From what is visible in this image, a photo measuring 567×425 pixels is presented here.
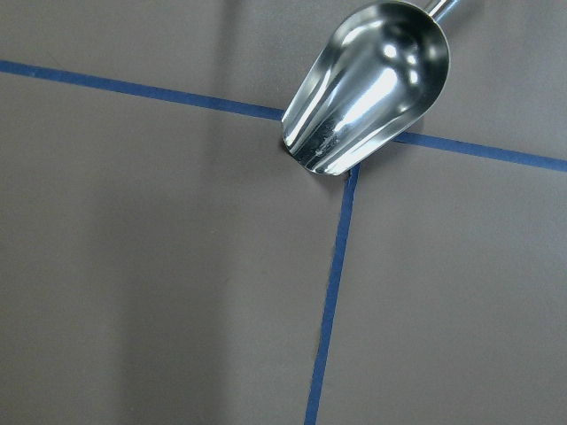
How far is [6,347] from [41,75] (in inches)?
9.45

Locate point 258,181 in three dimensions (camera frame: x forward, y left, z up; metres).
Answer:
(0.363, 0.023, 0.026)

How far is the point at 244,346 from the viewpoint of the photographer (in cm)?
36.3

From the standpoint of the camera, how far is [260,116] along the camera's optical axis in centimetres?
36.3

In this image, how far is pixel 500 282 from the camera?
369 millimetres

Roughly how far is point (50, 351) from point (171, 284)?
0.393 ft

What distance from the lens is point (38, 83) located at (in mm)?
357

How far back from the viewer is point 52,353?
1.174 ft

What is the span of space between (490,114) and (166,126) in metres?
0.289

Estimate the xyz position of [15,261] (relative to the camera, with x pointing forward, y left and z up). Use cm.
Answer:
(35.7, 23.5, -4.4)

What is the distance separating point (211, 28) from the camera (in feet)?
1.187

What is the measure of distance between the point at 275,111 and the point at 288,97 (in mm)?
16

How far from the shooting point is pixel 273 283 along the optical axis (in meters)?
0.364

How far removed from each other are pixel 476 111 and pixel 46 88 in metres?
0.381

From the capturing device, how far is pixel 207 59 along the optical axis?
362 millimetres

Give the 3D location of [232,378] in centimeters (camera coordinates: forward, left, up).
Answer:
(36.2, 4.6, -14.8)

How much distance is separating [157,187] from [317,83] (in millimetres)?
165

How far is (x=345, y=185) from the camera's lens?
1.198 feet
